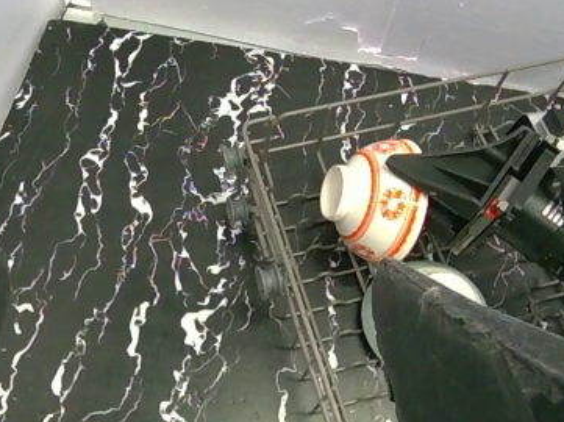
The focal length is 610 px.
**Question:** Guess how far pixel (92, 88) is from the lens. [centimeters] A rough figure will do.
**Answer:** 68 centimeters.

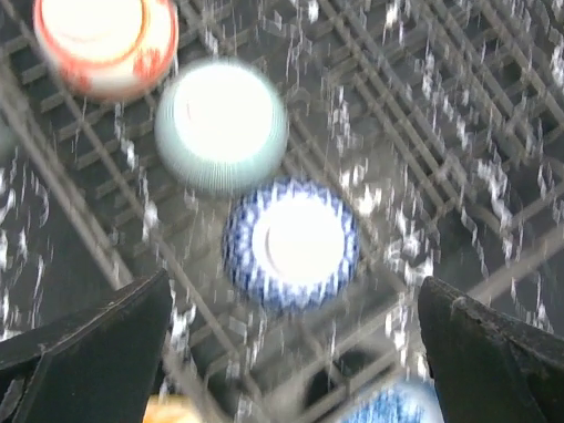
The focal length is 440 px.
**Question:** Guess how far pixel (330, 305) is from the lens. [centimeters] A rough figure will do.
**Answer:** 38 centimeters.

